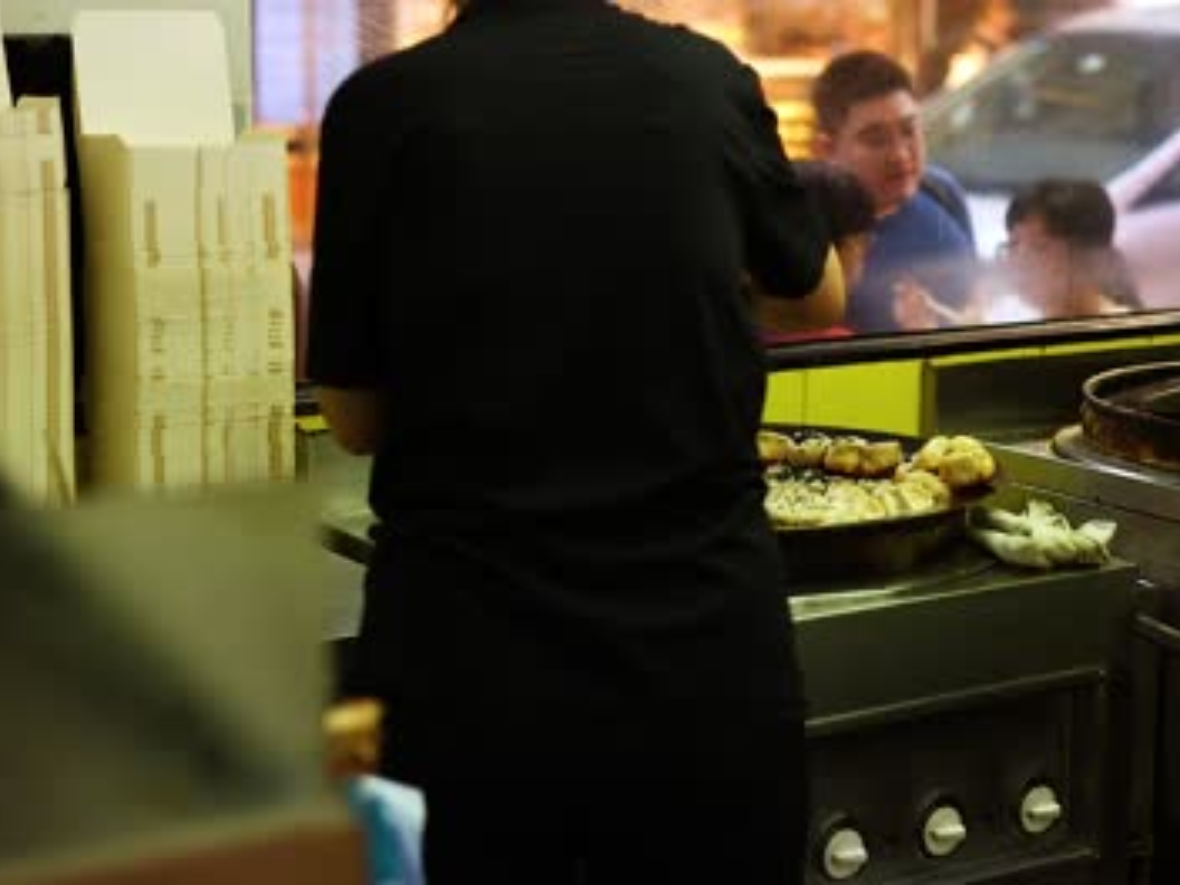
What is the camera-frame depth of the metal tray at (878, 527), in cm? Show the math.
Opposite edges: (768, 471), (997, 471)
Actual size across the line of sight ≈ 27.4 cm
Size in the image = 997 − 768 = 229 px
Focal length ≈ 2140 px
Depth = focal length × actual size / size in the image = 2140 × 27.4 / 229 = 256.1 cm
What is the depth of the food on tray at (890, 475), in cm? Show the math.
Opposite edges: (764, 479), (993, 479)
Actual size across the line of sight ≈ 29.8 cm
Size in the image = 993 − 764 = 229 px
Depth = focal length × actual size / size in the image = 2140 × 29.8 / 229 = 278.5 cm
